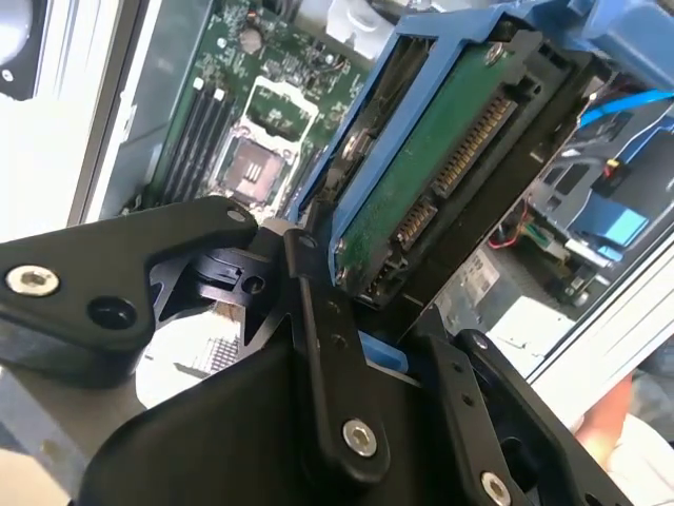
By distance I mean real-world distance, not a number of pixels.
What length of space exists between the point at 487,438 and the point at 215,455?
0.051m

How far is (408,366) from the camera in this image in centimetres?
10.7

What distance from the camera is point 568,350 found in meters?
0.377

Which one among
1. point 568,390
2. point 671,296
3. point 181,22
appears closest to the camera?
point 181,22

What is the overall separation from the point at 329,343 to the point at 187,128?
15.93 inches

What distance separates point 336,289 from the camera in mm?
99

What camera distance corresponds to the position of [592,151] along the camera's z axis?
0.341m

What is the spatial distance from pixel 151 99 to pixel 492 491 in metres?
0.358

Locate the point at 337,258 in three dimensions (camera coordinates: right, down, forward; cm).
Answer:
(0.1, 0.2, 12.4)

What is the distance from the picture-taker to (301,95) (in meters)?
0.416

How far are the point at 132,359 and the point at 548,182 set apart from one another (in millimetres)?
394

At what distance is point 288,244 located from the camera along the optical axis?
111 millimetres

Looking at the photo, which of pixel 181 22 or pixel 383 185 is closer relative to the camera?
pixel 383 185

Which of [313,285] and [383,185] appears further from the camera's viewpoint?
[383,185]

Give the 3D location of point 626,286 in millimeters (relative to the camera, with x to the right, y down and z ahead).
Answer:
(244, 29, 347)

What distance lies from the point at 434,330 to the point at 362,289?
25 millimetres

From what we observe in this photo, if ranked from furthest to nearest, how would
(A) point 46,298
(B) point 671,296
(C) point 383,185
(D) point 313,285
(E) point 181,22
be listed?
(B) point 671,296 → (E) point 181,22 → (C) point 383,185 → (D) point 313,285 → (A) point 46,298

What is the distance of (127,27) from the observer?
257 millimetres

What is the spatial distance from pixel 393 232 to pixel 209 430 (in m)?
0.062

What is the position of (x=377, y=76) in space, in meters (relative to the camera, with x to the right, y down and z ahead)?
(0.017, -0.069, 0.165)

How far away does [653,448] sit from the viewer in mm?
844

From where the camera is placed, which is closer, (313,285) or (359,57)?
(313,285)

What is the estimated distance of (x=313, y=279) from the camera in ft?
0.323
